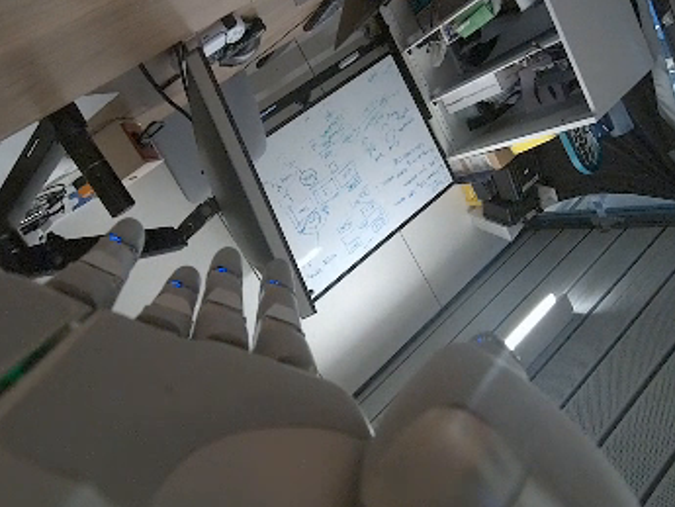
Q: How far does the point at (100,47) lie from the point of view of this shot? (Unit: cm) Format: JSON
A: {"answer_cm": 40}
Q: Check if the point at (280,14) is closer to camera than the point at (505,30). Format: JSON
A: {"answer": true}
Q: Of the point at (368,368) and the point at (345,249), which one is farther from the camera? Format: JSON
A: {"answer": "point at (368,368)"}
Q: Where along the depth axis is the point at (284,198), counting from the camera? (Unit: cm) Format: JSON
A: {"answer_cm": 213}
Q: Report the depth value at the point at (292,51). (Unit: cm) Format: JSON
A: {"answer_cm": 214}
